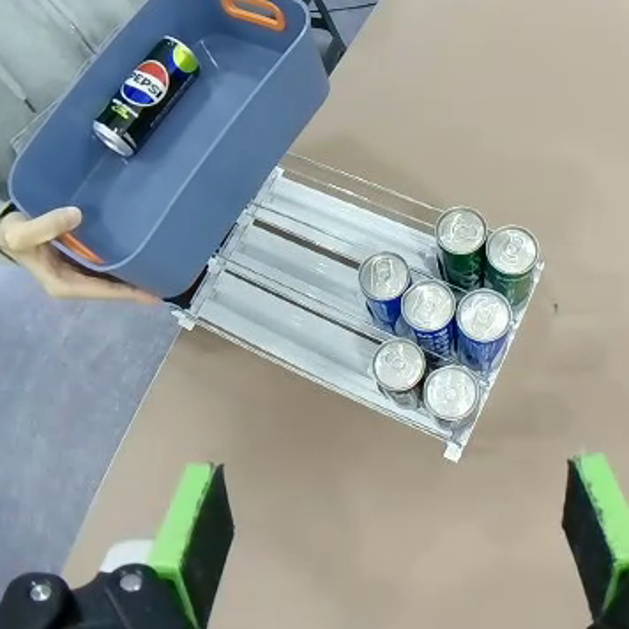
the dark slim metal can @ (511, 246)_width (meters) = 0.048
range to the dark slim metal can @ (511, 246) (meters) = 0.608
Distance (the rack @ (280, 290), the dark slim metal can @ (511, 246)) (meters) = 0.302
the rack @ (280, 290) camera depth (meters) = 0.766
